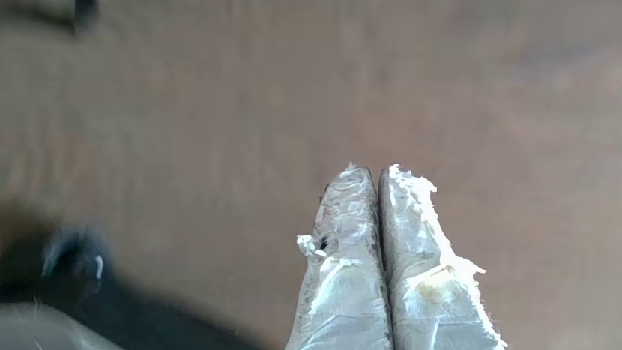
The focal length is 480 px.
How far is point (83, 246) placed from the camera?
53.4cm

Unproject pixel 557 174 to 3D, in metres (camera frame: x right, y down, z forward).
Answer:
(0.275, -0.001, 0.524)

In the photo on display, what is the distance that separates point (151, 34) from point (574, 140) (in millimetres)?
479

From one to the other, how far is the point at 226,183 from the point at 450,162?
25.7 centimetres

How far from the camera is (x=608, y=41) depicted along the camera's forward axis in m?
0.496

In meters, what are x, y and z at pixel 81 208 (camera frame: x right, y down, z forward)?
(-0.277, 0.042, 0.589)

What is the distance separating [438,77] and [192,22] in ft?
0.895

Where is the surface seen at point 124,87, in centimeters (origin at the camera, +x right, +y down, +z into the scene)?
(-21.0, -9.8, 55.9)

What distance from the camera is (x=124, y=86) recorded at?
1.835 feet

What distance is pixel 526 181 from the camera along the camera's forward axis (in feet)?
1.736

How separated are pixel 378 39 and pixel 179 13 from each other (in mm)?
217

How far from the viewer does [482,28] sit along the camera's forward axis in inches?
20.00

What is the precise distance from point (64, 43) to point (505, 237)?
0.545 metres

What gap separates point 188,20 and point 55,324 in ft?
1.118

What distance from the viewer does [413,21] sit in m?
0.515

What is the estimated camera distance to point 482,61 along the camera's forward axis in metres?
0.513

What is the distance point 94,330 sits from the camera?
0.348m

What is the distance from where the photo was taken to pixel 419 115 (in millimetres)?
530
